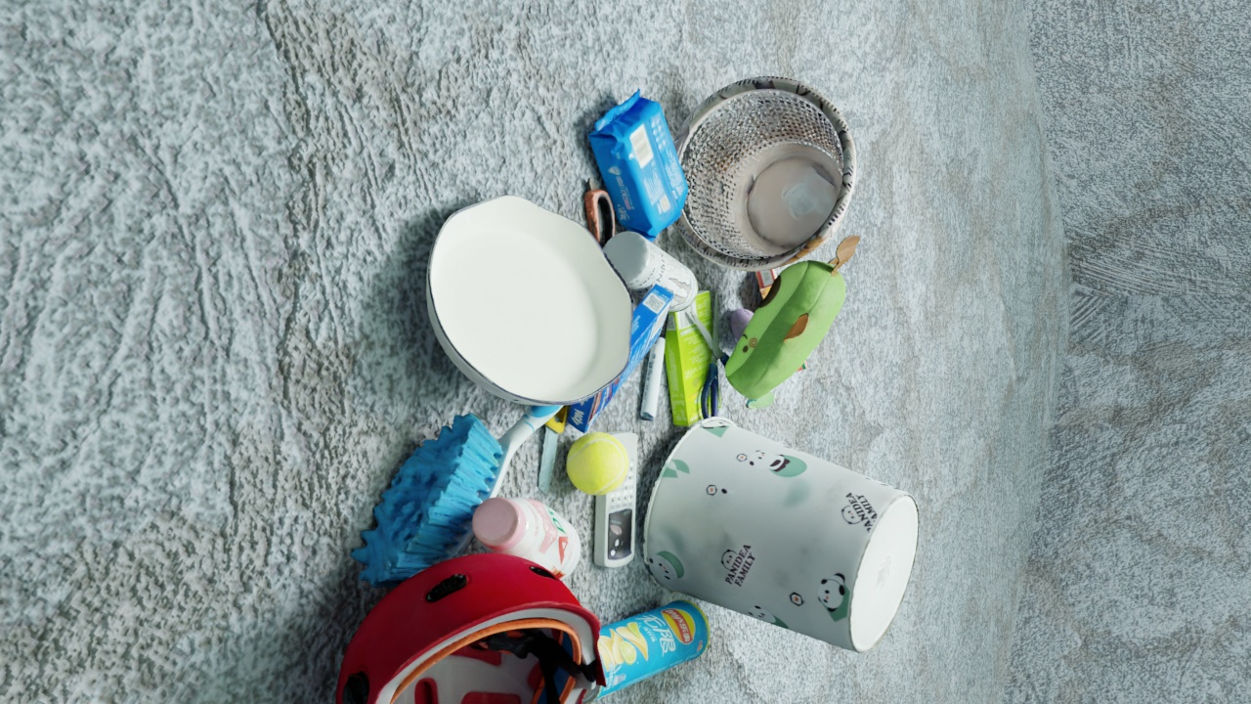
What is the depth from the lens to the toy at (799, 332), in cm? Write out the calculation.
Edges: (858, 236), (747, 404)
True size parallel to the image plane ~ 24.9 cm
Size in pixels = sqrt((858 - 747)**2 + (404 - 236)**2) = 201 px
Focal length ~ 900 px
Depth = focal length * true size / size in pixels = 900 * 24.9 / 201 = 111.5 cm
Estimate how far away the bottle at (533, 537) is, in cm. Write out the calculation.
Edges: (474, 511), (581, 553)
True size parallel to the image plane ~ 10.1 cm
Size in pixels = sqrt((581 - 474)**2 + (553 - 511)**2) = 115 px
Depth = focal length * true size / size in pixels = 900 * 10.1 / 115 = 79.0 cm
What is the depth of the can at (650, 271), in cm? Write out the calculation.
Edges: (606, 242), (692, 304)
True size parallel to the image plane ~ 11.8 cm
Size in pixels = sqrt((692 - 606)**2 + (304 - 242)**2) = 106 px
Depth = focal length * true size / size in pixels = 900 * 11.8 / 106 = 100.2 cm
